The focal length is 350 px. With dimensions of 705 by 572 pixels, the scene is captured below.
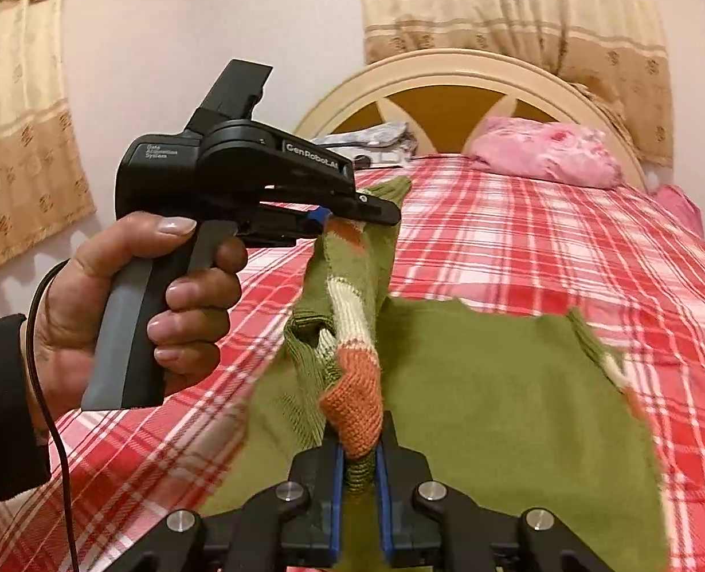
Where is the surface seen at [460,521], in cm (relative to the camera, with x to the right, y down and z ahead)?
(2.3, 4.8, 5.9)

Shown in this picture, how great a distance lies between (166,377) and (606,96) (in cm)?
182.2

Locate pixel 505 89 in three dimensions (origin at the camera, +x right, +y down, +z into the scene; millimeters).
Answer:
(662, -891, 1277)

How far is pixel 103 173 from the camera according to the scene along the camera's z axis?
1361mm

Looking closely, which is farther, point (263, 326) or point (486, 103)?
point (486, 103)

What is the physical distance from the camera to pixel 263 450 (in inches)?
7.97

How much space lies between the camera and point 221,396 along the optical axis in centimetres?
29.3

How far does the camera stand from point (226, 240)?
0.528 feet

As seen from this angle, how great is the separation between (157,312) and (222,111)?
10.2 cm

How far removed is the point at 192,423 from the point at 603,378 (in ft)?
1.13

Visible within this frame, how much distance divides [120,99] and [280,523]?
2.04 metres

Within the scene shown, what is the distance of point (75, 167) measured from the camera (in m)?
1.16

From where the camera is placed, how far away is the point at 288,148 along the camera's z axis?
14.4 cm

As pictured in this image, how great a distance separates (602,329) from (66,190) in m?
1.81

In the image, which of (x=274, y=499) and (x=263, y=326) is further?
(x=263, y=326)

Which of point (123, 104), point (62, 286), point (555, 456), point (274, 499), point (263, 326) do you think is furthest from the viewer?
point (123, 104)

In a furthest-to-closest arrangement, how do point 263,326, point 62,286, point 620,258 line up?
1. point 620,258
2. point 263,326
3. point 62,286

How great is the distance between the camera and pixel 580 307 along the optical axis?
1.088 feet

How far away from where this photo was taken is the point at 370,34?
140.2cm

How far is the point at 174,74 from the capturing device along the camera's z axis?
64.12 inches

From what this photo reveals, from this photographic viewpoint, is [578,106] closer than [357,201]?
No

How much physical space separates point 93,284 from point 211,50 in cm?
235.8

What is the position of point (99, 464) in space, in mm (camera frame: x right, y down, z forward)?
(-224, 146, 219)
